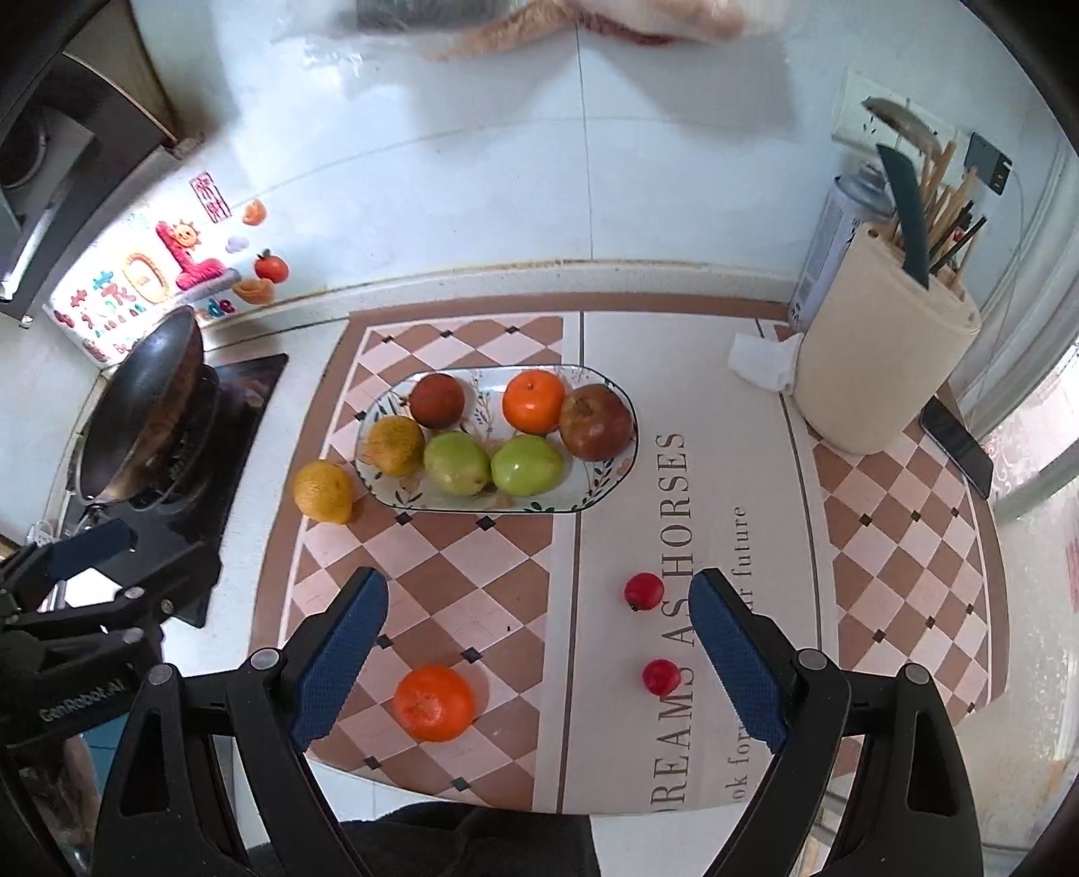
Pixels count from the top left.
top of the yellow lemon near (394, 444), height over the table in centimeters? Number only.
6.3
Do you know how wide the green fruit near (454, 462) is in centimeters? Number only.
6.2
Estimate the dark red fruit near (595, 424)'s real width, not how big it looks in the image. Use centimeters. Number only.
6.0
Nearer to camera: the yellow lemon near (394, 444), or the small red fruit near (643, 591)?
small red fruit
